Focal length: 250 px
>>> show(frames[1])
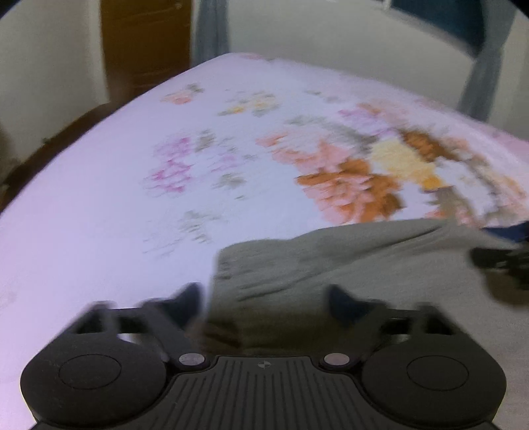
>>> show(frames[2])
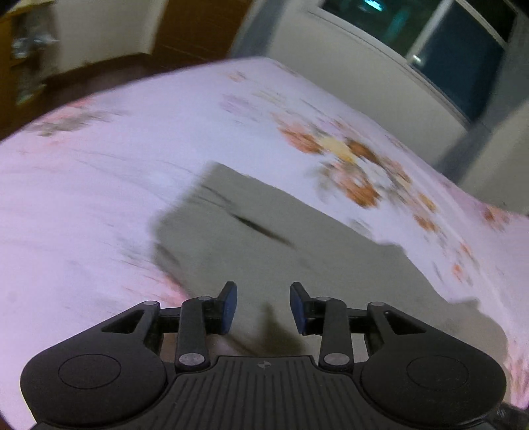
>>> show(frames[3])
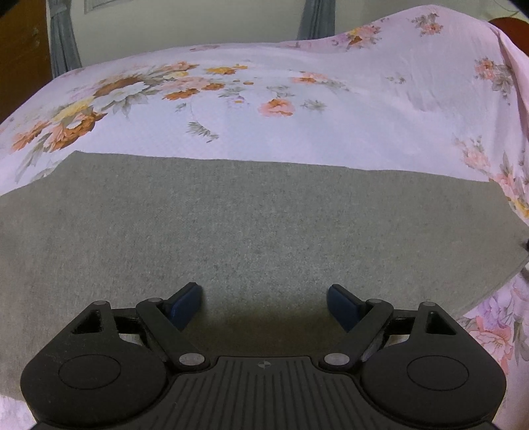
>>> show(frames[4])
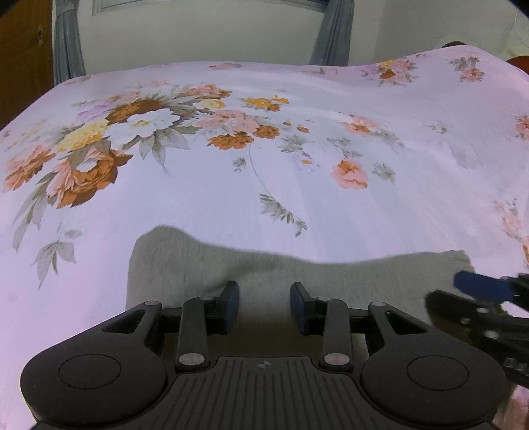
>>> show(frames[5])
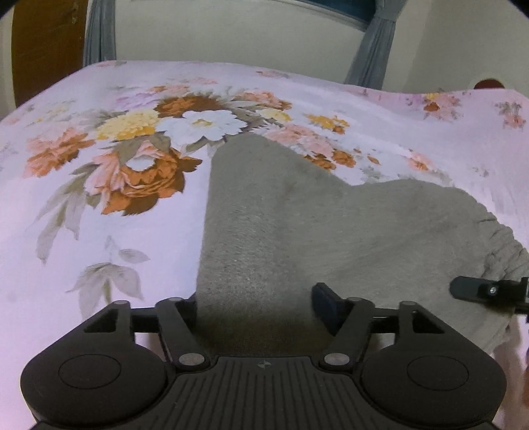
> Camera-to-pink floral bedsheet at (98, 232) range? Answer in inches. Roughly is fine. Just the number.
7
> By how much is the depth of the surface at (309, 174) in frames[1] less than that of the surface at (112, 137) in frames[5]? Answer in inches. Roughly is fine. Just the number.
2
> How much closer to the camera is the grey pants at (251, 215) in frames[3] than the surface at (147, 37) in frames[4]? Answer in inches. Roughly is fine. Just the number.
36
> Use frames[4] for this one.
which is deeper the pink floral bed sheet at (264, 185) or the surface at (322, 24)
surface at (322, 24)
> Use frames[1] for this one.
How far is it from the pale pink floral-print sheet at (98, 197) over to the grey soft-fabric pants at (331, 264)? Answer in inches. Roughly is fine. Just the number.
7
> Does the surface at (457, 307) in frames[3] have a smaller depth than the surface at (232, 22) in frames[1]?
Yes
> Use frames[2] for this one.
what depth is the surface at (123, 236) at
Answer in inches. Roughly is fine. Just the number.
8
